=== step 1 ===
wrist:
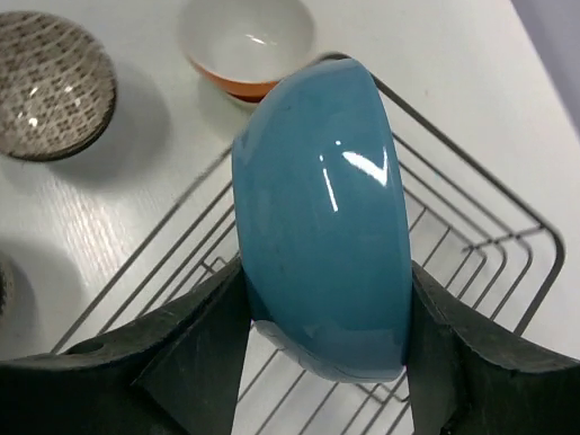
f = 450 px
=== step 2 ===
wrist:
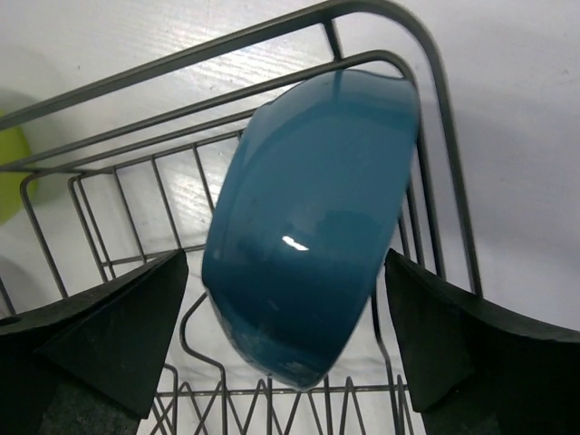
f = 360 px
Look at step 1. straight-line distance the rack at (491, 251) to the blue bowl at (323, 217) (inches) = 14.8
